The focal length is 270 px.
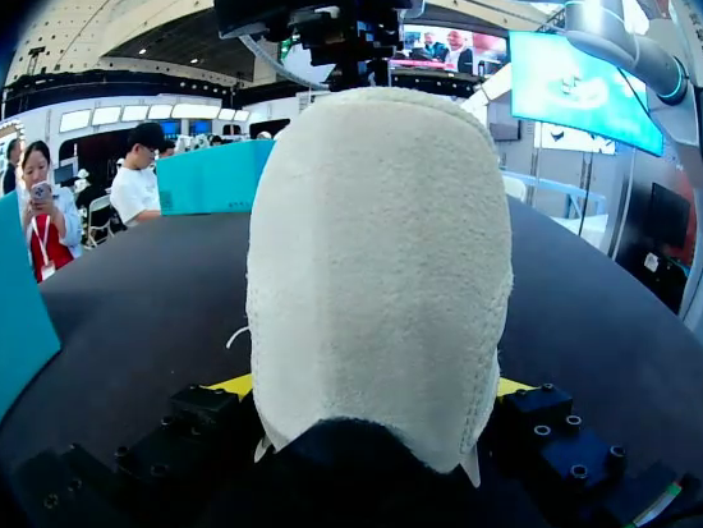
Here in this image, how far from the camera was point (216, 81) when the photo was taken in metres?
5.790

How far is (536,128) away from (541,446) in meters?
5.344

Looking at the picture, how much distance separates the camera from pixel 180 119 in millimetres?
5243

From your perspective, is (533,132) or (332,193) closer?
(332,193)

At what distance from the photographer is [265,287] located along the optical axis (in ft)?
0.209

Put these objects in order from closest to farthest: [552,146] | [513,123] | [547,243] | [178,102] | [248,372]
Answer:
1. [248,372]
2. [547,243]
3. [552,146]
4. [513,123]
5. [178,102]

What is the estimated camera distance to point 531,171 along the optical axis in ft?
13.099

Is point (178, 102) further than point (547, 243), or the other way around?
point (178, 102)

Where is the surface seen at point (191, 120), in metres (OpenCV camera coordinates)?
(-4.315, -3.786, 5.510)

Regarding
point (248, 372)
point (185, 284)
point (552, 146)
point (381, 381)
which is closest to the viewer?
point (381, 381)

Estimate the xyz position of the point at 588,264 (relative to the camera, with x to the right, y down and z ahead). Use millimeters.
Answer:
(342, -3, 281)

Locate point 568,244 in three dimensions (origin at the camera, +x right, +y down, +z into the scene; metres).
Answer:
(0.368, -0.037, 0.353)

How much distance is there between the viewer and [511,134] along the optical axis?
14.734ft

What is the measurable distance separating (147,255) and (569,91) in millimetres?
1948

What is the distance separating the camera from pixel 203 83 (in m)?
5.515

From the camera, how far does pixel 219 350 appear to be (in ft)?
0.504

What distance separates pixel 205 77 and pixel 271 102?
2.315m

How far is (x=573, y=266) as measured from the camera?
27.3 cm

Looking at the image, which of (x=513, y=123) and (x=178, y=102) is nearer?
(x=513, y=123)

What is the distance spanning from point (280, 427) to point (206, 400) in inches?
1.11

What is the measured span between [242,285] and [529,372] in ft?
0.778

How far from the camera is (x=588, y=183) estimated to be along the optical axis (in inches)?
50.79

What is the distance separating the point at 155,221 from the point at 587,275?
787 mm
